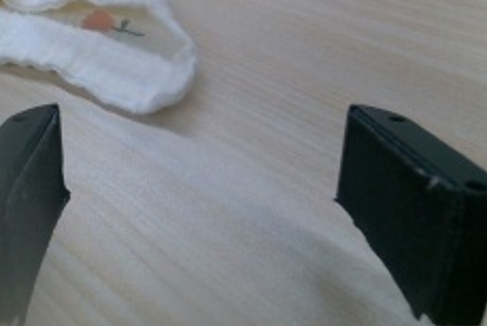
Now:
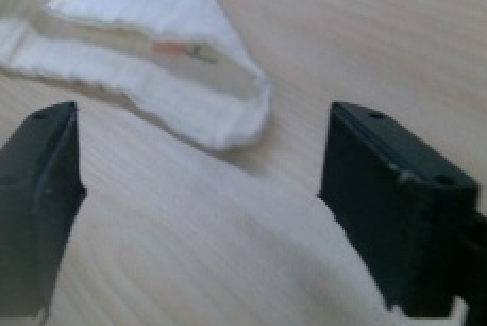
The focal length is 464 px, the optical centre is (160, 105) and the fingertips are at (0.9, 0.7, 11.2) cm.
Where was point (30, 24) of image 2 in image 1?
out of view
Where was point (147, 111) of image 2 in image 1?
[75, 85]
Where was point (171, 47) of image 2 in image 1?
[100, 24]
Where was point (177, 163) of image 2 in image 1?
[105, 132]
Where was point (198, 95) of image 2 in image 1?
[125, 64]
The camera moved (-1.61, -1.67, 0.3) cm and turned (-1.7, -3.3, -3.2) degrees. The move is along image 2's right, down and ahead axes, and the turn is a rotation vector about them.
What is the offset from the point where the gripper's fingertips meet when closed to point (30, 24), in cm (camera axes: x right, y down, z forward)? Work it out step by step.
In image 1: out of view, so can't triangulate
Depth ~ 21.8 cm
Right of the camera = (x - centre x) * depth / focal length = (30 - 160) * 21.8 / 464 = -6.1 cm
Down from the camera = (y - centre y) * depth / focal length = (24 - 105) * 21.8 / 464 = -3.8 cm
Offset = (right, down, depth) - fingertips = (-6.1, -3.8, 21.8) - (0.9, 0.7, 11.2) = (-7.0, -4.5, 10.6) cm
Is that point where the fingertips would close? no
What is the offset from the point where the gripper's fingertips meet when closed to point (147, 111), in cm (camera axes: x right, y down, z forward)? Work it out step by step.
In image 1: (75, 85)
Lens distortion: small
Without the rotation = (75, 85) rotated by (1.7, 3.3, 3.2) degrees = (104, 67)
Disparity in y = 67 - 111 = -44 px
Pixels from centre = 67 - 105 = -38 px
Depth = (focal length * move down - pixels from centre * move ahead) / disparity = (464 * (-1.67) - (-38) * 0.3) / (-44) = (-774.88 - (-11.4)) / (-44) = -763.48 / (-44) = 17.4 cm
Right of the camera = (x - centre x) * depth / focal length = (147 - 160) * 17.4 / 464 = -0.5 cm
Down from the camera = (y - centre y) * depth / focal length = (111 - 105) * 17.4 / 464 = 0.2 cm
Offset = (right, down, depth) - fingertips = (-0.5, 0.2, 17.4) - (0.9, 0.7, 11.2) = (-1.4, -0.5, 6.2) cm
Is that point where the fingertips would close? no
